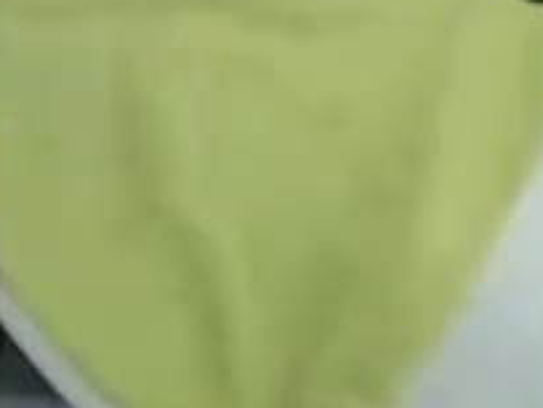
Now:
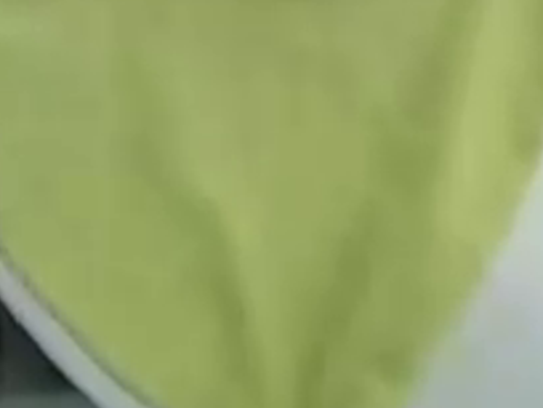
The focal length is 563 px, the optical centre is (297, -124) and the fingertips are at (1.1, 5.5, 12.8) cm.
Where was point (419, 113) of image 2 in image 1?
[407, 138]
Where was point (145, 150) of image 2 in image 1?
[131, 163]
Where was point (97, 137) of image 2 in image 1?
[86, 151]
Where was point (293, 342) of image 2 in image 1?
[273, 357]
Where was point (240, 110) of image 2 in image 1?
[229, 129]
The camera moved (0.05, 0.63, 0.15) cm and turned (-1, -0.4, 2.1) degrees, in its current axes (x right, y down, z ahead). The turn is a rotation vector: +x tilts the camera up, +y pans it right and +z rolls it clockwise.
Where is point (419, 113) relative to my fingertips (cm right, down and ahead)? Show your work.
In image 1: (407, 138)
Lens distortion: too large to triangulate
Depth ≈ 18.5 cm
Right of the camera ≈ 4.3 cm
Down from the camera ≈ 8.5 cm
From the fingertips = (right, down, depth) - fingertips = (4.3, 8.5, 18.5) - (1.1, 5.5, 12.8) = (3.2, 3.0, 5.7) cm
Is that point where the fingertips would close? no
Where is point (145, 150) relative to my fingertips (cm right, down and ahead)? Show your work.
In image 1: (131, 163)
Lens distortion: too large to triangulate
Depth ≈ 18.7 cm
Right of the camera ≈ -5.7 cm
Down from the camera ≈ 10.2 cm
From the fingertips = (right, down, depth) - fingertips = (-5.7, 10.2, 18.7) - (1.1, 5.5, 12.8) = (-6.8, 4.7, 5.9) cm
Is that point where the fingertips would close? no
